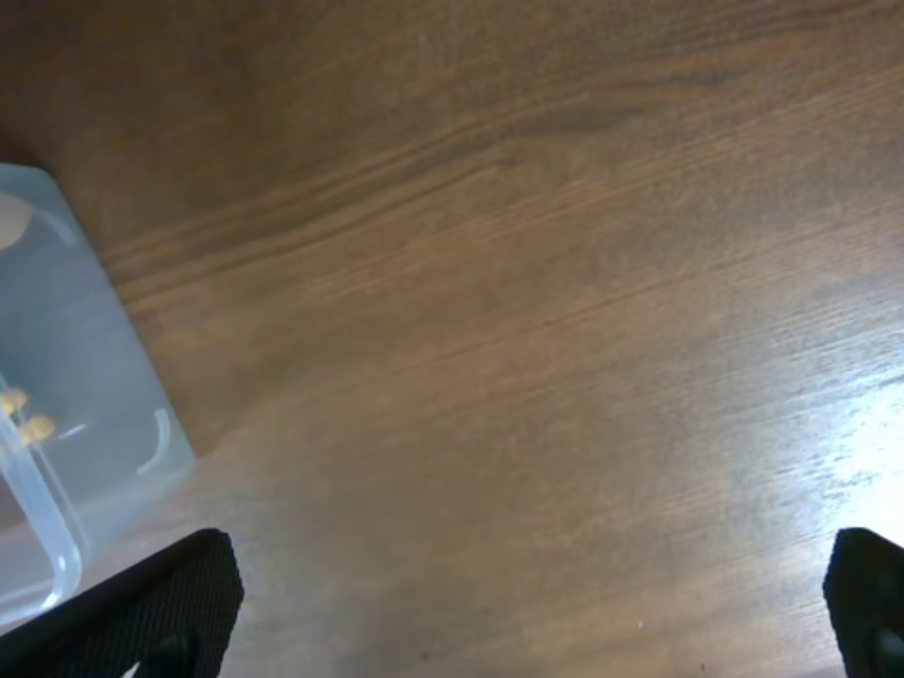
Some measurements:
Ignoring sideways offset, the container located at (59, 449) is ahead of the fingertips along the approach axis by 12 cm.
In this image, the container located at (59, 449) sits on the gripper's left.
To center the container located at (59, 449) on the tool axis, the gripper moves 18 cm left and 7 cm down.
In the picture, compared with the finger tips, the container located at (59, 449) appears higher.
